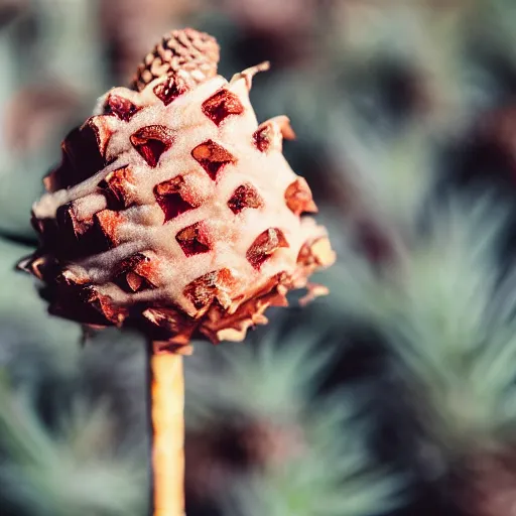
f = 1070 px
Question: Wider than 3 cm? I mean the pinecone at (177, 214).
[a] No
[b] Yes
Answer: [b] Yes

